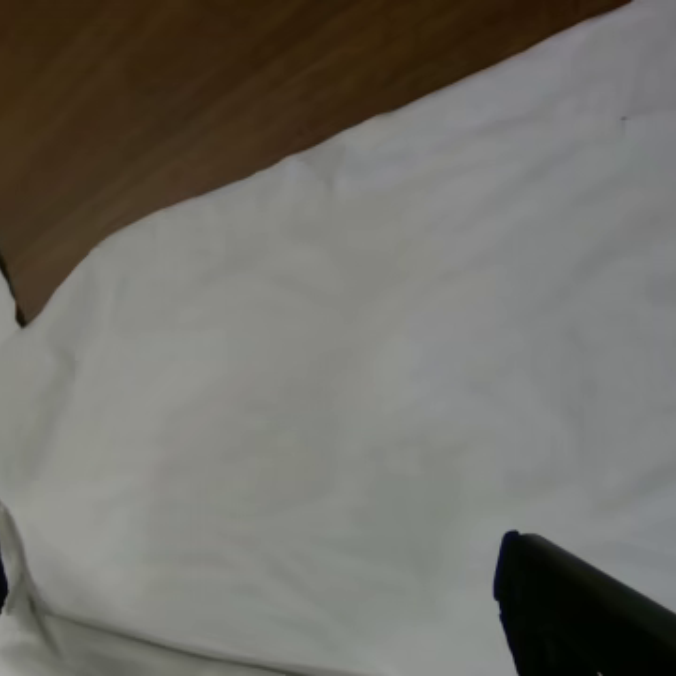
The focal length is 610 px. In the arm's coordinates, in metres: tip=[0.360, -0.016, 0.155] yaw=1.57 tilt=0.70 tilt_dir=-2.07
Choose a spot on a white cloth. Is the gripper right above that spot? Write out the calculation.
White cloth: at (477, 331)
Spot straight below the gripper: (514, 391)
Gap right in the picture: about -0.015 m
Gap up in the picture: about 0.022 m
Picture right, in the arm's axes = (cos(yaw), sin(yaw)) = (cos(1.57), sin(1.57)) = (0.001, 1.000)
Picture up, in the arm's axes = (-sin(yaw), cos(yaw)) = (-1.000, 0.001)
Move = gap right * picture right + gap up * picture up = -0.015 * (0.001, 1.000) + 0.022 * (-1.000, 0.001) = (-0.022, -0.015) m
Goal = tip + move = (0.360, -0.016) + (-0.022, -0.015) = (0.338, -0.031) m
Length of the move = sqrt((-0.022)^2 + (-0.015)^2) = 0.027 m
Lined up (within 0.02 m)? 0.027 >= 0.02, so no
